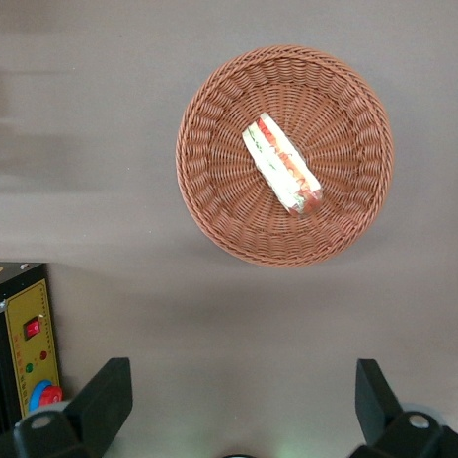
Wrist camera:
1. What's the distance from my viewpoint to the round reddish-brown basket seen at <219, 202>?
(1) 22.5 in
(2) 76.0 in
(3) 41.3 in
(1)
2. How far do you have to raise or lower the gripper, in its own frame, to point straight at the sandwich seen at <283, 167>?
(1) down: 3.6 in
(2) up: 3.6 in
(2)
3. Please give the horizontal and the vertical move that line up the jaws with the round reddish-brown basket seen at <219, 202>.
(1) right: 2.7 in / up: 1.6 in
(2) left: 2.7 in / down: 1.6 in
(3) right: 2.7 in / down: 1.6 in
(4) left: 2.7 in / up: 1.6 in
(4)
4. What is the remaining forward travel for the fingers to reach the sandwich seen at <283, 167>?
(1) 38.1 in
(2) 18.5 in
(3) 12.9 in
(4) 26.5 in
(3)
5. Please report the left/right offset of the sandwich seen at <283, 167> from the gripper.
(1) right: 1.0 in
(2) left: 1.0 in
(1)
